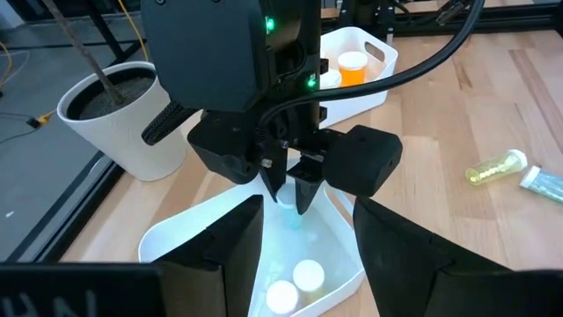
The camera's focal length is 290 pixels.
**Question:** If this photo were rotated 90 degrees clockwise, would the yellow-green bottle at (507,164) end up below or above the round white cap at (282,295)?
**Answer:** below

**Question:** Which direction, left or right in the image, do you nudge the round white cap at (282,295) to move it farther from the yellow-green bottle at (507,164)?
**Answer:** left

**Question:** If paint floods the photo upward from the bottom, does the yellow-green bottle at (507,164) stay clear of it longer than the round white cap at (282,295)?
**Answer:** yes

